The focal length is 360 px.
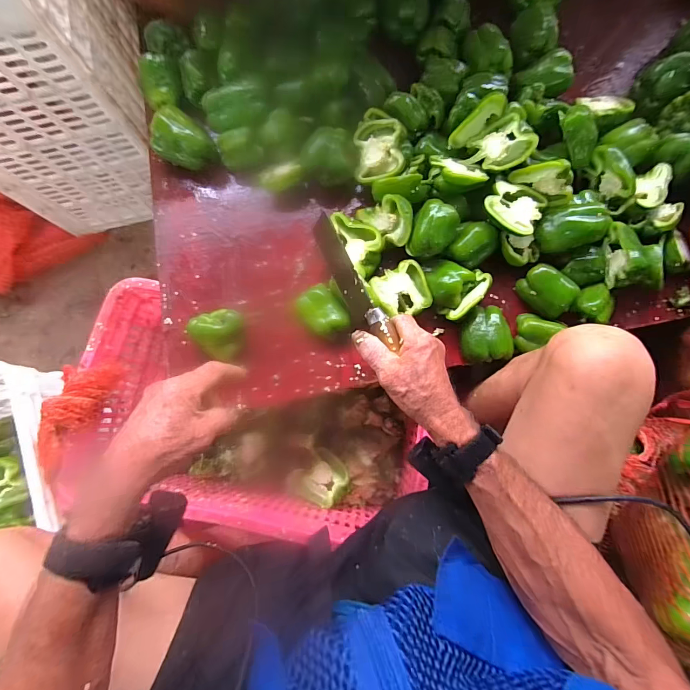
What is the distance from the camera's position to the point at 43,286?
893 millimetres

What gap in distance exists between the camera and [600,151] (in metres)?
0.509

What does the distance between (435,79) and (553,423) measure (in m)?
0.538

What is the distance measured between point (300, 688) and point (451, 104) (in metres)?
0.694

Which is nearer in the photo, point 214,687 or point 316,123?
point 214,687

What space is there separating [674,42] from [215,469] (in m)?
1.104

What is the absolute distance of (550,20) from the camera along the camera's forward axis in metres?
0.535

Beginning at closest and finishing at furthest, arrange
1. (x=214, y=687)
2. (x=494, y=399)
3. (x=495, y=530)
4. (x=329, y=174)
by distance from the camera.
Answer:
(x=495, y=530)
(x=214, y=687)
(x=494, y=399)
(x=329, y=174)

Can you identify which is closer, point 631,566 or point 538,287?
point 631,566

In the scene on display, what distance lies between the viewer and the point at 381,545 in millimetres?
402

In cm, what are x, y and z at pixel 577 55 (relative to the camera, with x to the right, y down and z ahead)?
(41.5, -51.5, 59.8)

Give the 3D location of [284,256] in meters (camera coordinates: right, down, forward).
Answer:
(-0.095, -0.144, 0.579)

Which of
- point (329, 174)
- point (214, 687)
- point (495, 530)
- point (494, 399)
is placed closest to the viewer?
point (495, 530)

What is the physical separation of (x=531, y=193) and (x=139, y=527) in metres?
0.603

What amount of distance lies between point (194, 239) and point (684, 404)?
73.0 centimetres

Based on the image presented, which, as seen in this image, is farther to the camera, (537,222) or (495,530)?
(537,222)

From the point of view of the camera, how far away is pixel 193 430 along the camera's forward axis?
33.7cm

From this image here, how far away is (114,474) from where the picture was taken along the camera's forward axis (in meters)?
0.303

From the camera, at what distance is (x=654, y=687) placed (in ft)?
0.817

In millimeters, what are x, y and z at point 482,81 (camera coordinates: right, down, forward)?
(216, -413, 535)

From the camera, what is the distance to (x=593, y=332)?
0.339m

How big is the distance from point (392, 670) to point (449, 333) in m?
0.402

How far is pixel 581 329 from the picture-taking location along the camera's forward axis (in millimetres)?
349
